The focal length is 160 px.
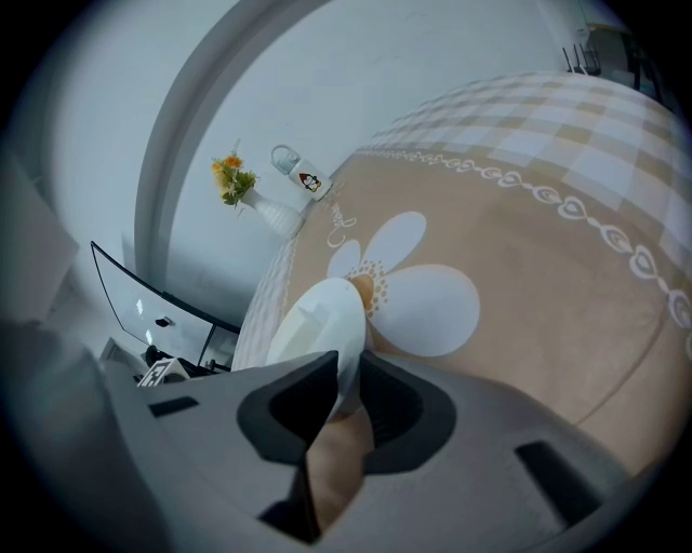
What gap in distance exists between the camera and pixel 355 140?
1.802ft

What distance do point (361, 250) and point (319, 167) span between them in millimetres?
614

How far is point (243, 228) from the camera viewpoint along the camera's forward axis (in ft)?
2.45

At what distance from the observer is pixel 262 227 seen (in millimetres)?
764

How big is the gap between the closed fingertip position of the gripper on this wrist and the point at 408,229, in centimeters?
11.6

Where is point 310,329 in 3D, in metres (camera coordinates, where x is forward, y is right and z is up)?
(0.167, -0.039, -0.062)

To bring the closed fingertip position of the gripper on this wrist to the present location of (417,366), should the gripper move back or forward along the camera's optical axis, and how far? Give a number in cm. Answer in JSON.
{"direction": "back", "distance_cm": 2.9}

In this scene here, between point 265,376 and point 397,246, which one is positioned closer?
point 265,376

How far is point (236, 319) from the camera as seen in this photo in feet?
3.89

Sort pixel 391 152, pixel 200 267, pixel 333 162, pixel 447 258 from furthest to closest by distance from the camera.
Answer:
pixel 200 267
pixel 333 162
pixel 391 152
pixel 447 258

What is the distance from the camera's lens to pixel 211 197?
1.997 feet

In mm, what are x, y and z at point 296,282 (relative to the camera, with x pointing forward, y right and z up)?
(288, -91, -19)

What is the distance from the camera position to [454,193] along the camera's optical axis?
116mm

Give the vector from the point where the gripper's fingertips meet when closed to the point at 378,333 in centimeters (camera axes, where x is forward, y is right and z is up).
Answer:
(0.4, 3.0, 1.0)

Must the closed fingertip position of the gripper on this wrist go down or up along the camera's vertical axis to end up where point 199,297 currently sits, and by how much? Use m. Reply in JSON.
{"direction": "down", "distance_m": 0.139}

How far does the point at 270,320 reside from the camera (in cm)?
30.4

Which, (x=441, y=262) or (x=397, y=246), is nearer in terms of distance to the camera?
(x=441, y=262)

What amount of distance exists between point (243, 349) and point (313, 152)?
0.73 metres

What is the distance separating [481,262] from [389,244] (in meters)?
0.08

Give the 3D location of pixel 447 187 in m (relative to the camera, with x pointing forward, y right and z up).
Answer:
(0.125, 0.091, 0.078)

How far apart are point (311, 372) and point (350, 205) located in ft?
0.87

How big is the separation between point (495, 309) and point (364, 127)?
741 millimetres

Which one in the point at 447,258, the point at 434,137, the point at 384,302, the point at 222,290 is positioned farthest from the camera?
the point at 222,290

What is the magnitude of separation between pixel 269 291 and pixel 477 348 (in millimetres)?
457

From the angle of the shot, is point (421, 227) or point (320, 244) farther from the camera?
point (320, 244)

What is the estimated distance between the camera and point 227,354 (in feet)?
5.32

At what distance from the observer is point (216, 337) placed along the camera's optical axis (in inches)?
53.36
